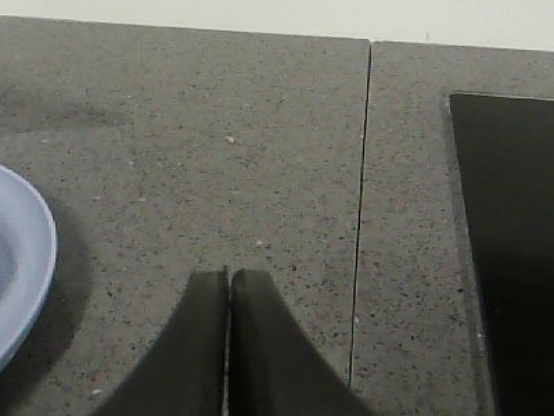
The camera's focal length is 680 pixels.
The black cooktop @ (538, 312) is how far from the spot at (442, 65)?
Straight line: 291 millimetres.
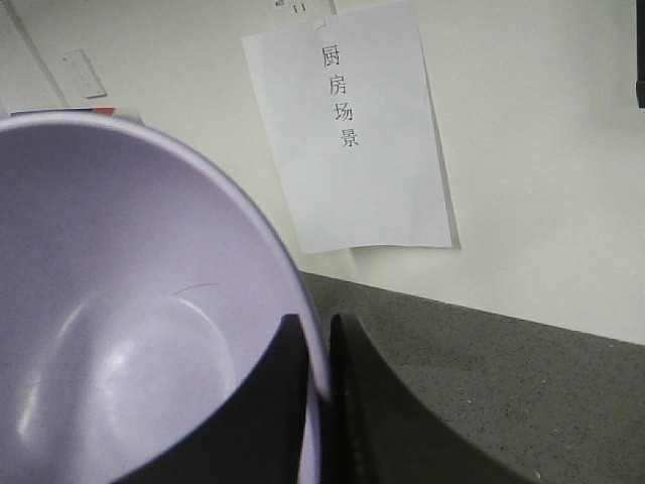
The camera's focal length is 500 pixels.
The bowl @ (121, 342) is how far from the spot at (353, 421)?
Straight line: 117 millimetres.
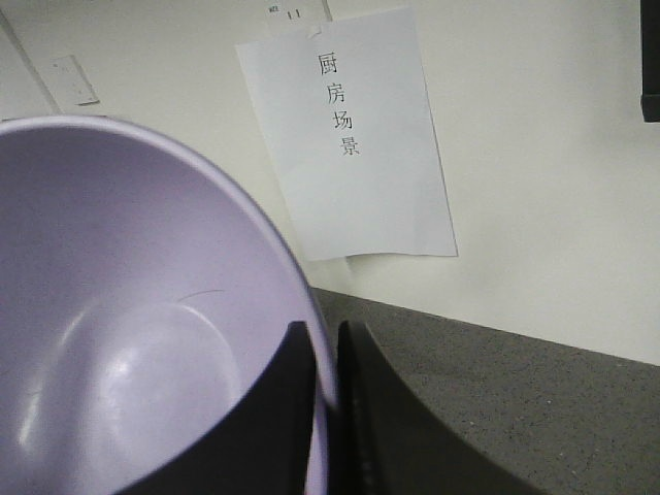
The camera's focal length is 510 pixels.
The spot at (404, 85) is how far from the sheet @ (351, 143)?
Straight line: 102 millimetres.
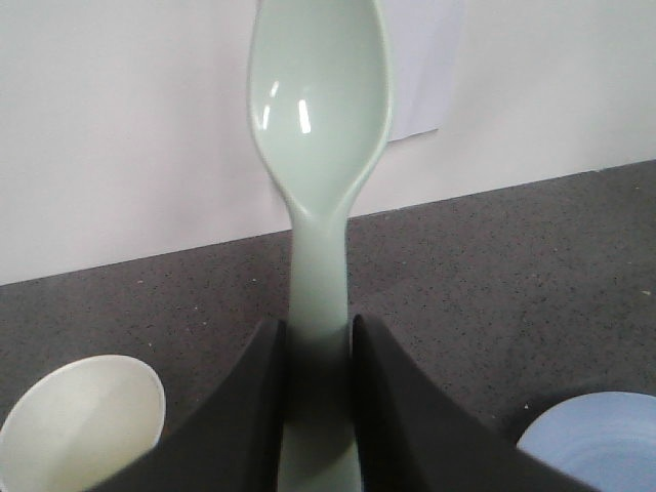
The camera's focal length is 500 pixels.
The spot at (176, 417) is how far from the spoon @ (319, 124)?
Straight line: 370 millimetres.
